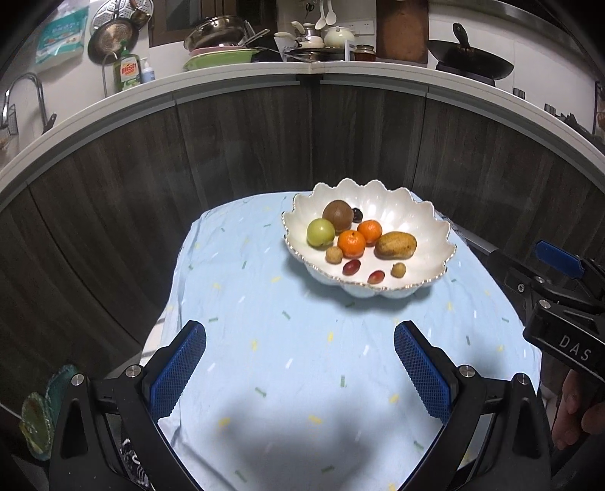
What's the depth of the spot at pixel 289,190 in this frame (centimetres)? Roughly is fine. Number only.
79
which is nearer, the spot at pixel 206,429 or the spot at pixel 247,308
spot at pixel 206,429
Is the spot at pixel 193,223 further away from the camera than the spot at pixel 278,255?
Yes
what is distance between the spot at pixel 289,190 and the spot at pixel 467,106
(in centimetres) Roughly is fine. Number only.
63
